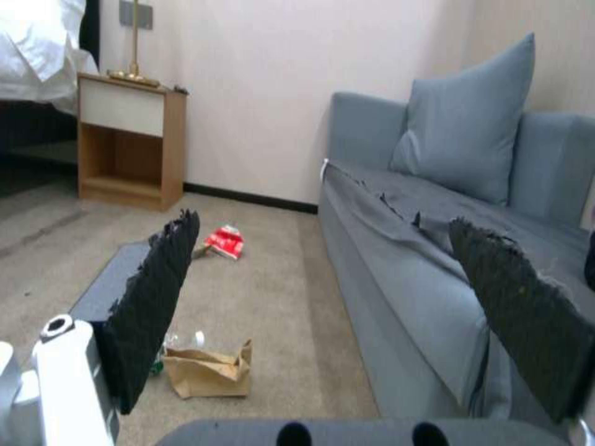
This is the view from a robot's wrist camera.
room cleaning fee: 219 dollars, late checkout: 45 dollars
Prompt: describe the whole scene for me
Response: it's a bedroom or hotel-like room with beige carpet, a grey-blue sofa on the right and a wooden nightstand by a bed on the left. a crumpled brown paper bag, a clear bottle and a red packet are lying on the floor. two dark, rough-edged gripper fingers reach in from the sides.

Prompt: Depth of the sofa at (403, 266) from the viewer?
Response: 54 cm

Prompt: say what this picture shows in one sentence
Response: a robot gripper's view of a carpeted room with a sofa along one side and some litter on the floor.

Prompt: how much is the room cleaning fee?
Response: 219 dollars

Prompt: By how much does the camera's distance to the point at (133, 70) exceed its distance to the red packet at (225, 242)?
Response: 24 cm

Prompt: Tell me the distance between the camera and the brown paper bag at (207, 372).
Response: 60 cm

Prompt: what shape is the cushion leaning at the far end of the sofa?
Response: roughly square

